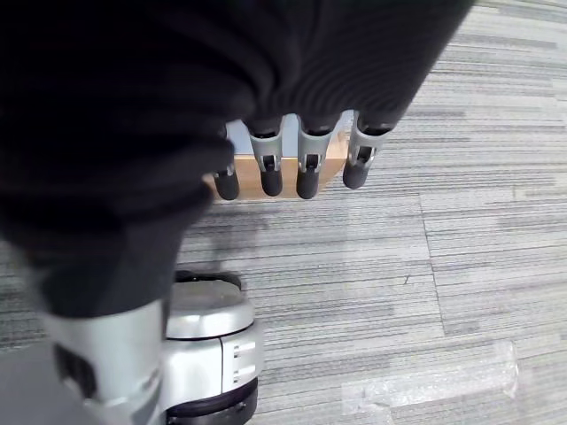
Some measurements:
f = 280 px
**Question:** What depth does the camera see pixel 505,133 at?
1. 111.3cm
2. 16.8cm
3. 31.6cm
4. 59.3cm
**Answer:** 4.

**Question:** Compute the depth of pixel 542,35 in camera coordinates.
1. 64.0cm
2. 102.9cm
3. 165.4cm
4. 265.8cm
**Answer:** 1.

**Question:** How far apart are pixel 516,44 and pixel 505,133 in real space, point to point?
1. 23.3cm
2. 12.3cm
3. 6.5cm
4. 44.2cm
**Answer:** 1.

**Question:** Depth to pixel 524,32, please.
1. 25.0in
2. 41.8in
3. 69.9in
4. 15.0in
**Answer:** 1.

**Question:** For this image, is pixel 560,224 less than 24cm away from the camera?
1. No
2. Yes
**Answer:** 1.

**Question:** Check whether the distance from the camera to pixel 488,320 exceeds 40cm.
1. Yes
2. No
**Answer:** 1.

